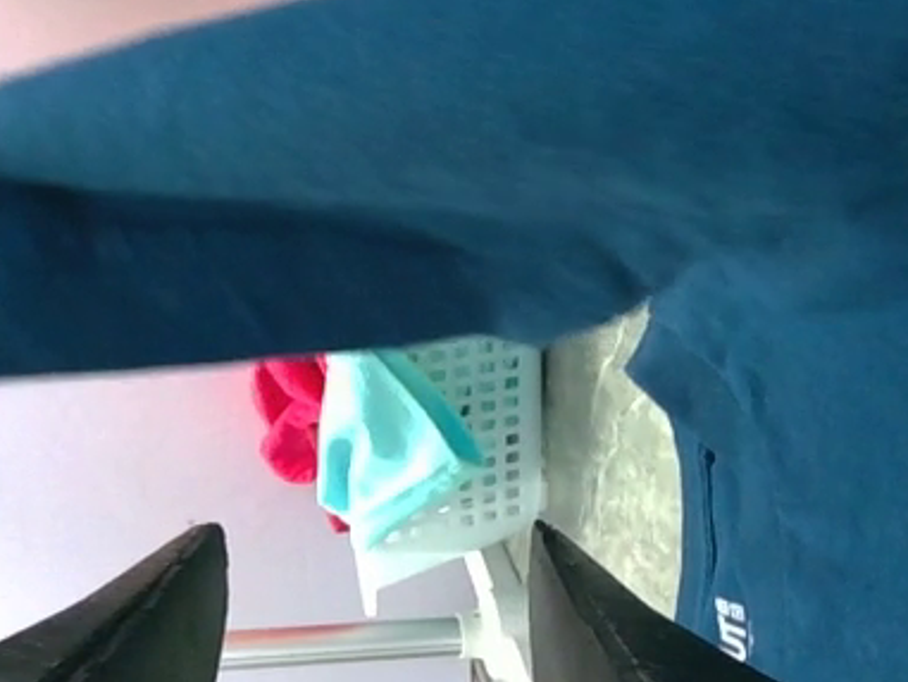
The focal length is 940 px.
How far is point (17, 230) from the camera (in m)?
0.151
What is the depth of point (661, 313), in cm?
30.5
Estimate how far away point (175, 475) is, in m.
0.719
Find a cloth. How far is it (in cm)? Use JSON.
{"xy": [396, 449], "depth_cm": 43.6}
